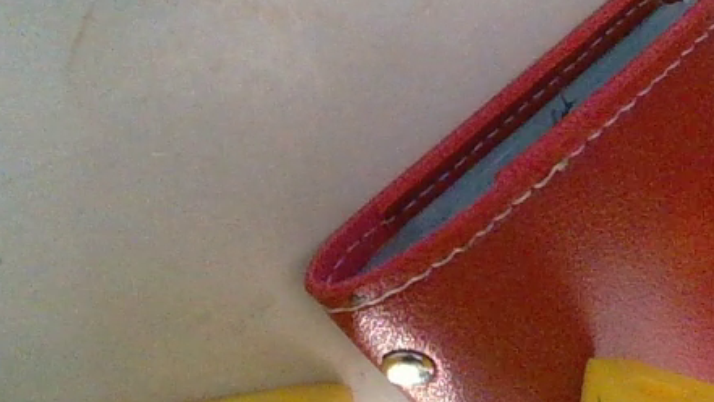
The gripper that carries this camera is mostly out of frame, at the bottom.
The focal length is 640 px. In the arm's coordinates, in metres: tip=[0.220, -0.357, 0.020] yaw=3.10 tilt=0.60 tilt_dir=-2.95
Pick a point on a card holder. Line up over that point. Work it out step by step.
Card holder: pixel (627, 250)
Spot straight below the gripper: (460, 388)
Error right in the image ≈ 0.022 m
Error up in the image ≈ 0.020 m
Image right, in the arm's axes = (cos(yaw), sin(yaw)) = (cos(3.10), sin(3.10)) = (-0.999, 0.042)
Image up, in the arm's axes = (-sin(yaw), cos(yaw)) = (-0.042, -0.999)
Move = error right × image right + error up × image up = 0.022 × (-0.999, 0.042) + 0.020 × (-0.042, -0.999) = (-0.023, -0.019) m
Goal = tip + move = (0.220, -0.357) + (-0.023, -0.019) = (0.197, -0.376) m
Distance to move = √((-0.023)² + (-0.019)²) = 0.030 m
Lined up to begin with (within 0.02 m)? 0.030 ≥ 0.02, so no
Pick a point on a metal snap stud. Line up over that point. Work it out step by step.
Metal snap stud: pixel (408, 368)
Spot straight below the gripper: (460, 388)
Error right in the image ≈ -0.012 m
Error up in the image ≈ 0.013 m
Image right, in the arm's axes = (cos(yaw), sin(yaw)) = (cos(3.10), sin(3.10)) = (-0.999, 0.042)
Image up, in the arm's axes = (-sin(yaw), cos(yaw)) = (-0.042, -0.999)
Move = error right × image right + error up × image up = -0.012 × (-0.999, 0.042) + 0.013 × (-0.042, -0.999) = (0.011, -0.013) m
Goal = tip + move = (0.220, -0.357) + (0.011, -0.013) = (0.231, -0.370) m
Distance to move = √(0.011² + (-0.013)²) = 0.017 m
Lined up to begin with (within 0.02 m)? 0.017 < 0.02, so yes
